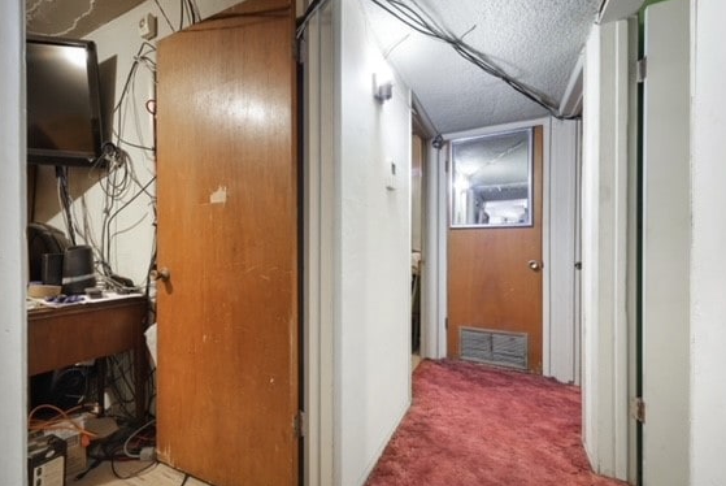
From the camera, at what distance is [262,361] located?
131 centimetres

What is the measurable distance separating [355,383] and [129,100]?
6.61 feet

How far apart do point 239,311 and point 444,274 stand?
2.25m

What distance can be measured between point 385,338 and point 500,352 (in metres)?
1.68

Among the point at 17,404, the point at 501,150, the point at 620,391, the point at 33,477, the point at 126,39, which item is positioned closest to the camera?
the point at 17,404

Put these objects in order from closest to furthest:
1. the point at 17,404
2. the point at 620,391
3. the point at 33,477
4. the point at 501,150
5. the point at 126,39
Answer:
the point at 17,404 < the point at 33,477 < the point at 620,391 < the point at 126,39 < the point at 501,150

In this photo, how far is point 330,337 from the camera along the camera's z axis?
4.12ft

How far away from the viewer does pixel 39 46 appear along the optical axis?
1.77 metres

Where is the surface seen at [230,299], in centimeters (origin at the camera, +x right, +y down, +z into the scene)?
(-56, 24, 138)

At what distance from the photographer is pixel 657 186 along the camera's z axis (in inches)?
57.1

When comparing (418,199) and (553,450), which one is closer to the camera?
(553,450)

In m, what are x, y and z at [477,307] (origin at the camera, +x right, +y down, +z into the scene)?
(1.02, 0.58, 3.09)

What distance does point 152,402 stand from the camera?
187 cm

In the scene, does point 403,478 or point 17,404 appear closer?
point 17,404

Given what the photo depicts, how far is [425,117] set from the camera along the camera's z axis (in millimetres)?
2740

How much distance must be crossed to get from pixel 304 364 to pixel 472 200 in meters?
2.41

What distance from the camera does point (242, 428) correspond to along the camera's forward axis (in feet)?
4.43

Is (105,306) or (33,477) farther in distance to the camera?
(105,306)

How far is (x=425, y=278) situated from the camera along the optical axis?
3250 mm

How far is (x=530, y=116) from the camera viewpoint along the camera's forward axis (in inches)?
112

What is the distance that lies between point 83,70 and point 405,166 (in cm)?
193

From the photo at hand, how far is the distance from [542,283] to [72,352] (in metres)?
3.13

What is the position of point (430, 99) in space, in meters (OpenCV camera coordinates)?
(0.48, -1.04, 2.49)
